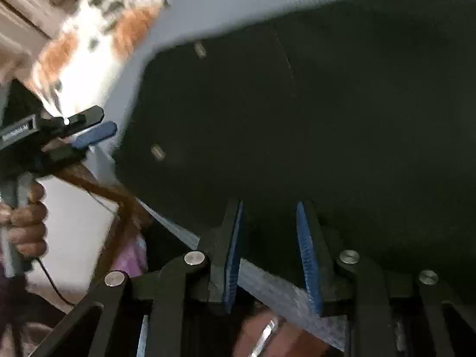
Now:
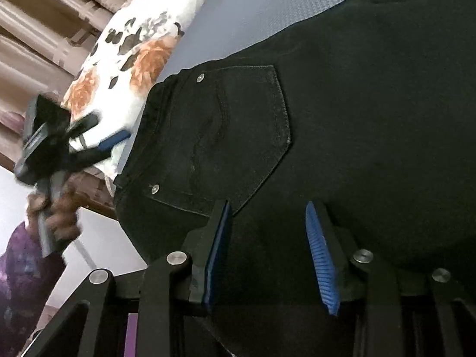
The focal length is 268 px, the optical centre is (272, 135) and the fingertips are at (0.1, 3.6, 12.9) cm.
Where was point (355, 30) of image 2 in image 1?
[351, 27]
